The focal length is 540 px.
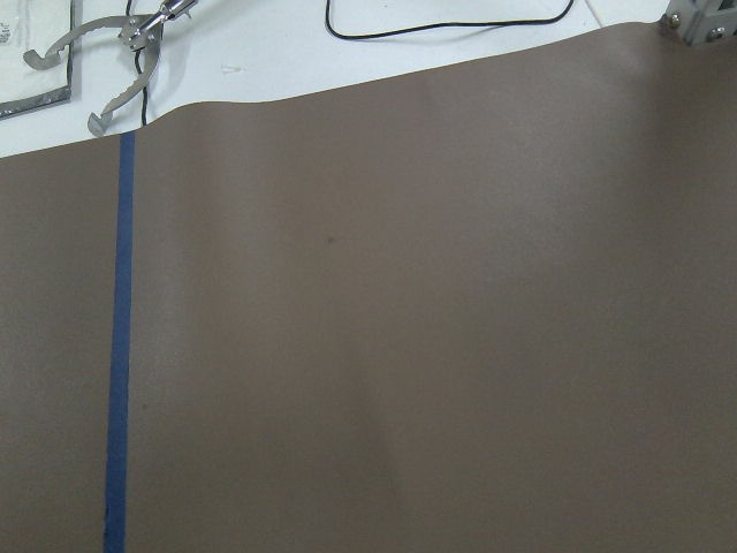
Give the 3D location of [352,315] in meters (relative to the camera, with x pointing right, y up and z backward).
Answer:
(-0.009, -0.019, -0.283)

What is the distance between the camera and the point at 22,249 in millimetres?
320

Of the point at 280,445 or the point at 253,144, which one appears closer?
the point at 280,445

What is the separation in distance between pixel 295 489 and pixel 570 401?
0.13 meters

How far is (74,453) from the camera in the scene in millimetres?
262

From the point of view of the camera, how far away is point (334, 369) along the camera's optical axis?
0.27 m

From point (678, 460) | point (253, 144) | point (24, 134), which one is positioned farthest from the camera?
point (24, 134)

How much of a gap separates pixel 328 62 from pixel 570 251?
1.110 feet

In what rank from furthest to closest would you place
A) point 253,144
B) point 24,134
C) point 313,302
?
point 24,134, point 253,144, point 313,302

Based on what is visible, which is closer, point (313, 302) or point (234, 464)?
point (234, 464)

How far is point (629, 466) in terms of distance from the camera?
0.777ft

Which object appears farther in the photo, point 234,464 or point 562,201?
point 562,201

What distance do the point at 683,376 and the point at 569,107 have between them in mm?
175

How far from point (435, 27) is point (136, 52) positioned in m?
0.30

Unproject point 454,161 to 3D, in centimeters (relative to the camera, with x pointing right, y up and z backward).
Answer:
(5.1, 7.1, -32.3)

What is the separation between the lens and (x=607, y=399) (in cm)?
25.1

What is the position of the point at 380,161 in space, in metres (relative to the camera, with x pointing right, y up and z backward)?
(0.007, 0.072, -0.328)

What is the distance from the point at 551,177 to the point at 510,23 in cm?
29.0

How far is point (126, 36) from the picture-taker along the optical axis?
0.53m

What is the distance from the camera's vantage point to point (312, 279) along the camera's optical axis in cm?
29.5

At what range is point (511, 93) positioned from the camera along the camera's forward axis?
343 millimetres

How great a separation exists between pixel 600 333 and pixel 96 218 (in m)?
0.29

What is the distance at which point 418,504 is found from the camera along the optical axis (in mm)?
238
